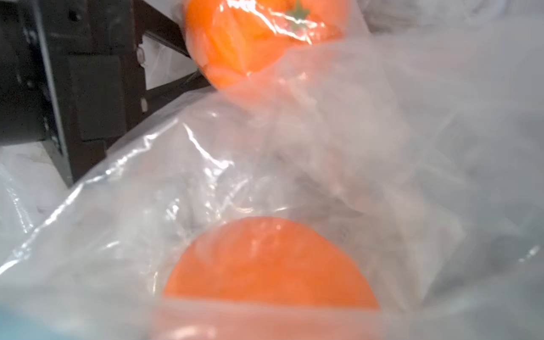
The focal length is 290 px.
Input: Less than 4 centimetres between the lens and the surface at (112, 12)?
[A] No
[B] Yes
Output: [A] No
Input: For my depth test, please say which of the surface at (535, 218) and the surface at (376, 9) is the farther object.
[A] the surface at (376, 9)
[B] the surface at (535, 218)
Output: [A] the surface at (376, 9)
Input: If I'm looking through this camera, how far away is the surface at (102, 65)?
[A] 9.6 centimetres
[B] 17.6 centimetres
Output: [A] 9.6 centimetres
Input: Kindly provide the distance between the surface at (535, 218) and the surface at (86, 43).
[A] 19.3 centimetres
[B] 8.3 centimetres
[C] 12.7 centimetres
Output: [A] 19.3 centimetres
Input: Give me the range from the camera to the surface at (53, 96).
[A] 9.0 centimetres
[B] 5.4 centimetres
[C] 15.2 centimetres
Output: [A] 9.0 centimetres
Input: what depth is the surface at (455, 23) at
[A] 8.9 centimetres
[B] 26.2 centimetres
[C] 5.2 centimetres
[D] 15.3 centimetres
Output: [D] 15.3 centimetres
